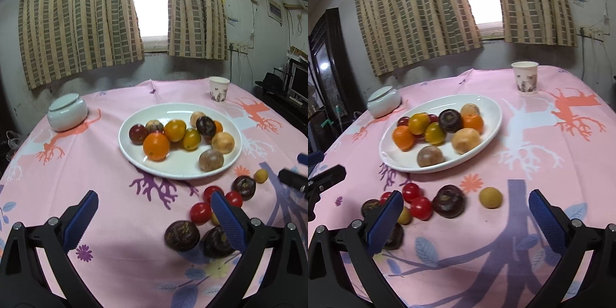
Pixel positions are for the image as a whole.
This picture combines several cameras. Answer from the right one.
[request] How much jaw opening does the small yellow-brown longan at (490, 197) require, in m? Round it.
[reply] 0.03m
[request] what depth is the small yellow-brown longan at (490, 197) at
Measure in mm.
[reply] 163mm
